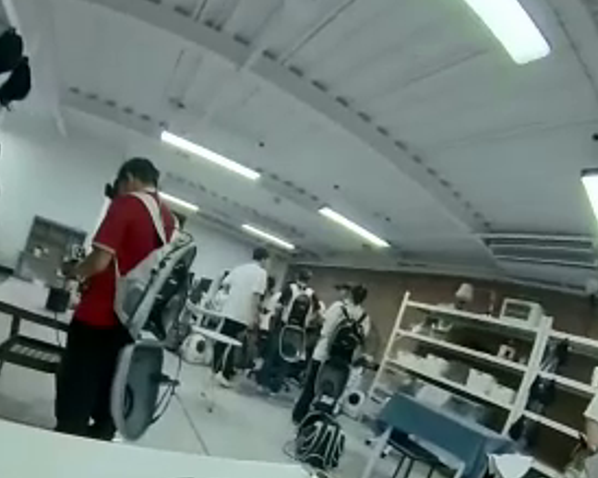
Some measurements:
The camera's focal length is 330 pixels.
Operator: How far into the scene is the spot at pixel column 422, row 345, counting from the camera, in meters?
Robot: Close to 4.703 meters.
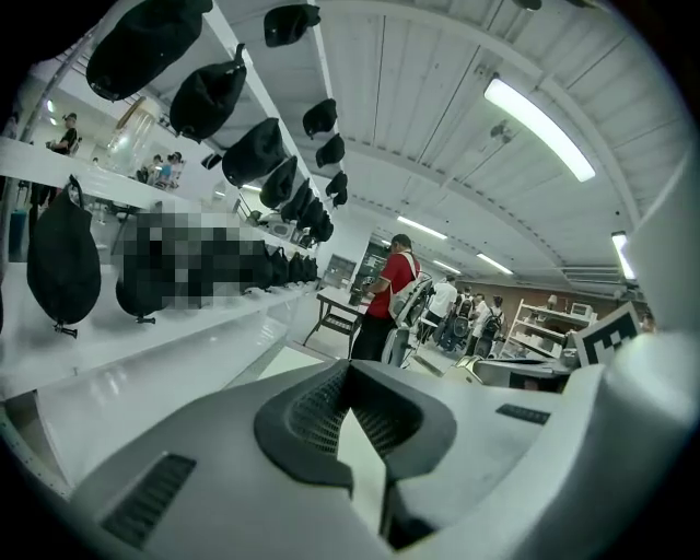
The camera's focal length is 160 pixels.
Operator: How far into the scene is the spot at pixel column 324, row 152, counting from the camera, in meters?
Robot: Close to 0.875 meters.
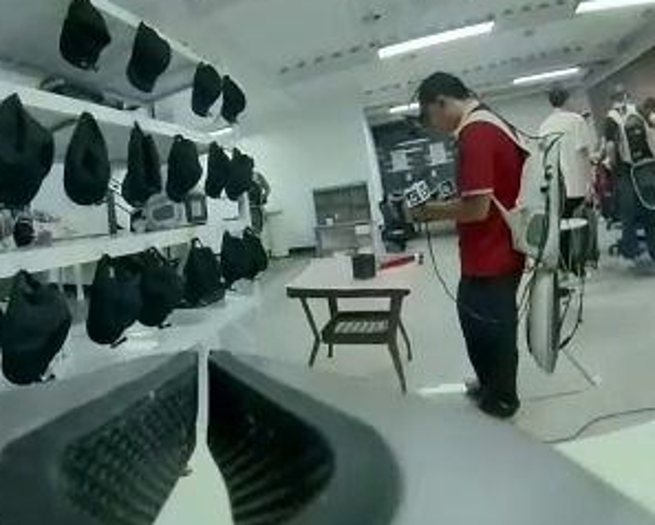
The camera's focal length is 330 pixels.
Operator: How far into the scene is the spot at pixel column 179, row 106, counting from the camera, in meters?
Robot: Close to 1.846 meters.
